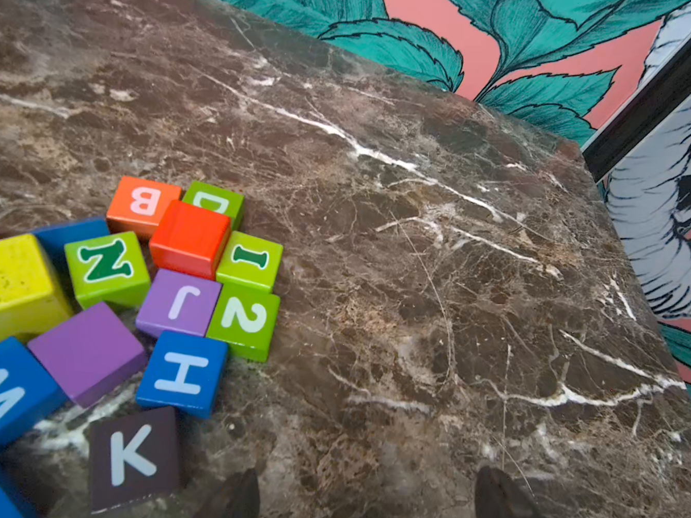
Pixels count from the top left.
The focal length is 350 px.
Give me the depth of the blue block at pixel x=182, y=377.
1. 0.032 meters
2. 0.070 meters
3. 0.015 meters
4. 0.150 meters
4
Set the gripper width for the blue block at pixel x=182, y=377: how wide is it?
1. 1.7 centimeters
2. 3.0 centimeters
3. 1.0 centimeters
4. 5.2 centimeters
2
